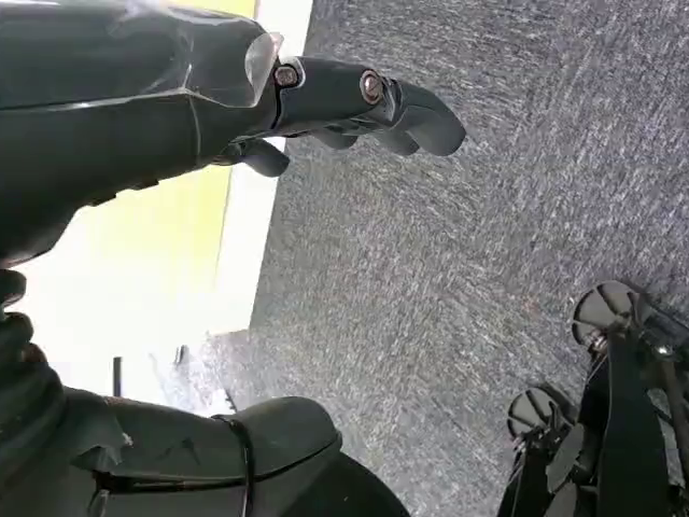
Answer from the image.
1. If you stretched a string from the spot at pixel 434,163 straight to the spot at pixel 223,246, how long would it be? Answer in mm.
823 mm
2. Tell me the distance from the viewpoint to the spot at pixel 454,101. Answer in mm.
852 mm
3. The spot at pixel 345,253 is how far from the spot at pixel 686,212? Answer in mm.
713 mm
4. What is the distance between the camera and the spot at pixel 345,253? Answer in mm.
1157 mm
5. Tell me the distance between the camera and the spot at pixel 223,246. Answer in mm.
1492 mm
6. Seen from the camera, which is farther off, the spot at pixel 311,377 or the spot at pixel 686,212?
The spot at pixel 311,377
